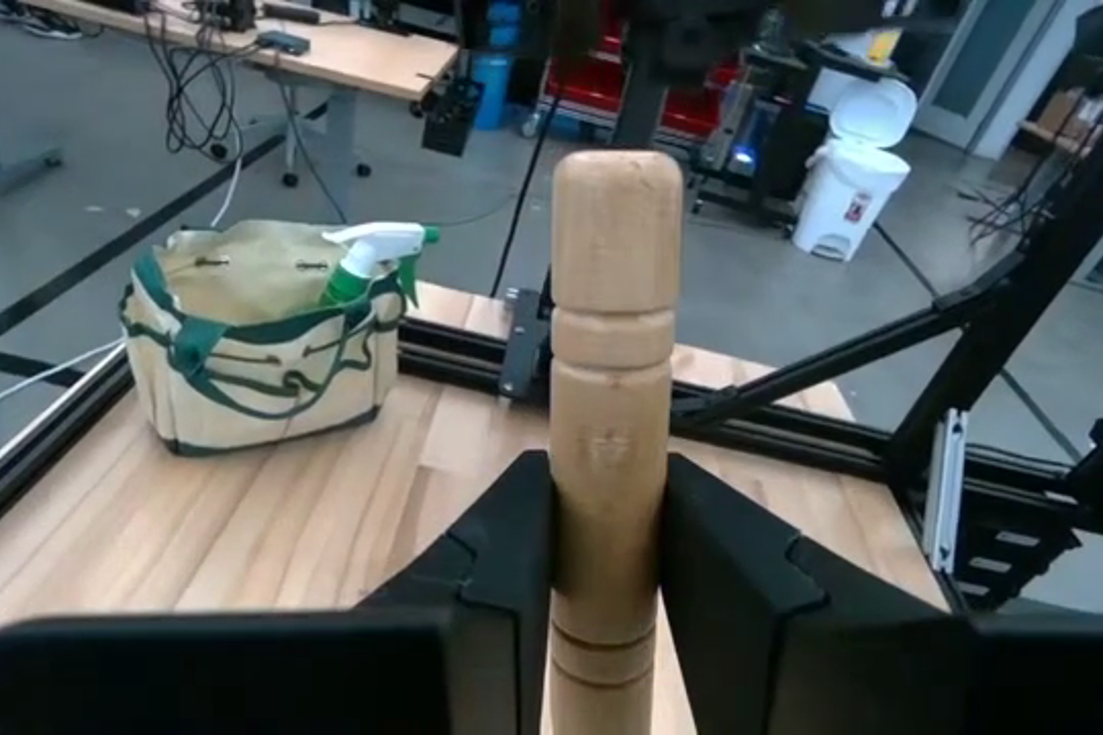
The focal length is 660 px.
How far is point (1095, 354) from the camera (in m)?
3.476
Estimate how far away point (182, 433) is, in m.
0.490
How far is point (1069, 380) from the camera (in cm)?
310.9
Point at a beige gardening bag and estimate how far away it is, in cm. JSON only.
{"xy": [264, 368], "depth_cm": 44.6}
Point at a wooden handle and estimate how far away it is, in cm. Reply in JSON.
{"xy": [617, 194], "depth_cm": 8.3}
